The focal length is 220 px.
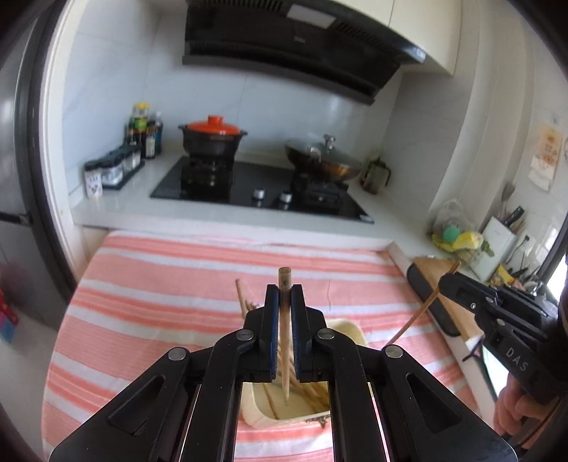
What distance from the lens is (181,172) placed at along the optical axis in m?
0.712

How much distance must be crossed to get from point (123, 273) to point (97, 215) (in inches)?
8.74

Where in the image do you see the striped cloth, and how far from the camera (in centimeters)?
[160, 302], 35.8 centimeters

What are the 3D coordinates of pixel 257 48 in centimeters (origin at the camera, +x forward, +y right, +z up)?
(61.3, -9.5, 71.5)

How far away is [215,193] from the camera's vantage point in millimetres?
642

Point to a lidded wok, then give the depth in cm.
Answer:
[321, 160], 66.1 cm

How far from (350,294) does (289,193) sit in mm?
366

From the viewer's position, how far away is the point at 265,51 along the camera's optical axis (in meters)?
0.629

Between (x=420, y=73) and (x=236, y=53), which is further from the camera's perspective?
(x=420, y=73)

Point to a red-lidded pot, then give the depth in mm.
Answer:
(212, 138), 616 mm

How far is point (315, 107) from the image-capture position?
2.996ft

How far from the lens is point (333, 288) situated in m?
0.512

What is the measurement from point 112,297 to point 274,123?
3.074ft

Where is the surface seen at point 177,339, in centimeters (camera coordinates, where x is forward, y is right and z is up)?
(31.1, -17.6, -17.5)

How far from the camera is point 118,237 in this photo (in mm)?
454

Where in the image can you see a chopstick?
[284, 320]

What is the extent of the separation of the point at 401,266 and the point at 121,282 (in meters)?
0.766

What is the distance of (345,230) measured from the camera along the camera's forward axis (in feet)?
2.148

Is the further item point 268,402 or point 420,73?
point 420,73

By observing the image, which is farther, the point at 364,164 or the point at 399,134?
the point at 364,164

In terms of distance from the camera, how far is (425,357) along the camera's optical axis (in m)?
0.371
